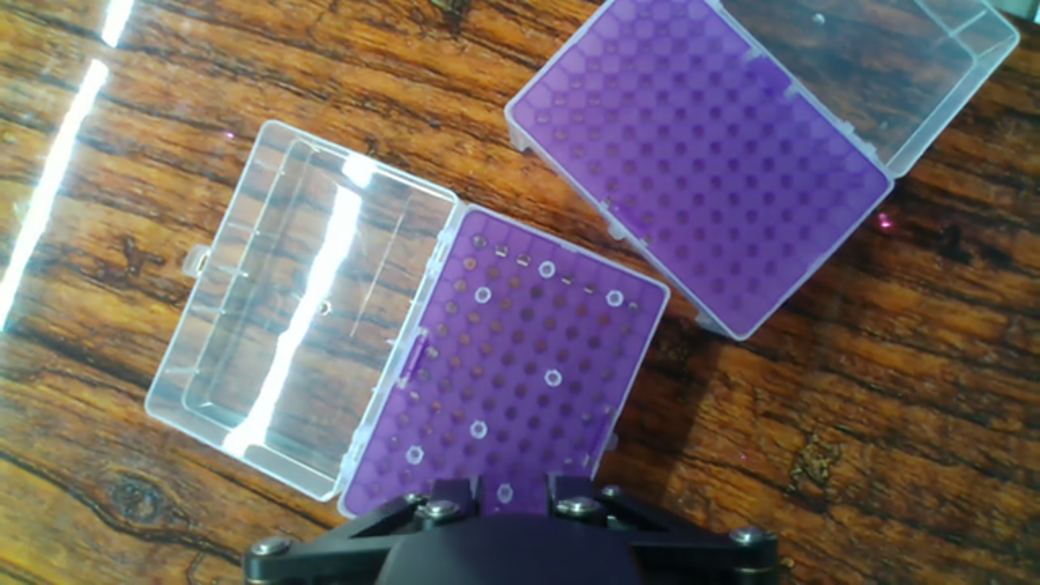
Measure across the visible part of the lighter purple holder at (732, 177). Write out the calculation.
Real size ≈ 12.2 cm
Edge pixels: (576, 34), (818, 265)
Size in pixels = √((818 - 576)² + (265 - 34)²) = 335 px
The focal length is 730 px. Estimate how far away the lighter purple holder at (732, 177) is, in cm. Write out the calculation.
Depth = focal length · real size / size in pixels = 730 · 12.2 / 335 = 26.6 cm
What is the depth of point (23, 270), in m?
0.31
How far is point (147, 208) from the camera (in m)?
0.31
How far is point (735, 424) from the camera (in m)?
0.31
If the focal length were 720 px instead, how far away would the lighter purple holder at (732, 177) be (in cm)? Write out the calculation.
Depth = focal length · real size / size in pixels = 720 · 12.2 / 335 = 26.2 cm
